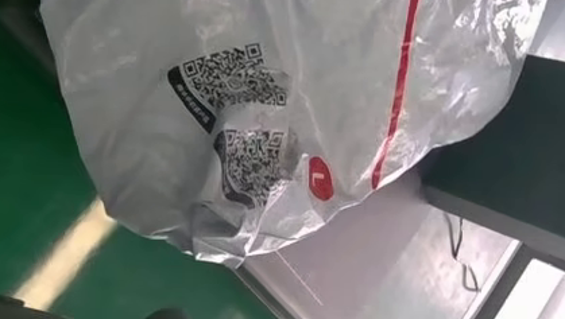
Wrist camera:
Q: How far back from the lens is the surface at [538, 211]?
A: 13.5 inches
B: 38.1 inches
C: 22.7 inches
A: A
Q: distance from camera to the surface at [554, 74]?
A: 15.2 inches
B: 22.1 inches
A: A
Q: Can you estimate how far the surface at [463, 151] is from the surface at [556, 228]?
A: 4.3 inches
B: 2.9 inches
A: B
Q: Does the surface at [463, 151] sit beyond the 22 inches mark from the camera?
A: Yes
B: No
A: B
Q: How far away does the surface at [546, 148] sit from the point where this was shot?
A: 14.2 inches
B: 4.2 inches
C: 9.5 inches
D: 6.3 inches
A: A
Q: The surface at [556, 158]: less than 6 inches from camera?
A: No
B: Yes
A: A
Q: I need the actual distance from the surface at [556, 158] to the surface at [554, 74], not the on-screen one.
A: 2.5 inches
B: 4.7 inches
A: A
Q: Where along the depth axis is the surface at [556, 228], counting from the camera?
A: 13.2 inches
B: 6.0 inches
A: A
